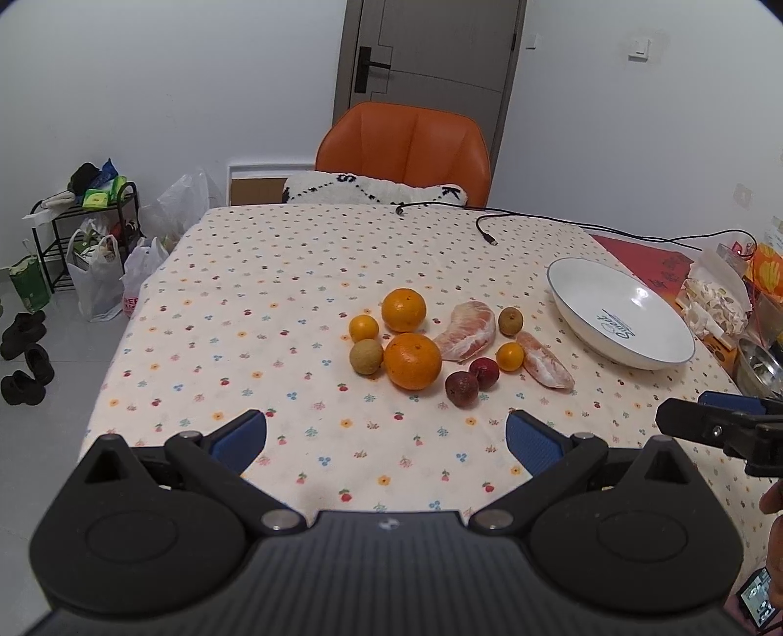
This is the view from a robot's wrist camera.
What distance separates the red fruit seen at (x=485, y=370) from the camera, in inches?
Roughly 10.7 inches from the viewpoint.

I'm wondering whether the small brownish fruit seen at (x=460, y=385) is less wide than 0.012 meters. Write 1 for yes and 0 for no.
0

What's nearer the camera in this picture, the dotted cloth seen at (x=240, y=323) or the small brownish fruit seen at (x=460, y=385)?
Pretty sure it's the small brownish fruit.

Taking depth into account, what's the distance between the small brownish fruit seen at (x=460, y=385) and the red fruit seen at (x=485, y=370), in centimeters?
Roughly 2.9 centimeters in a straight line.

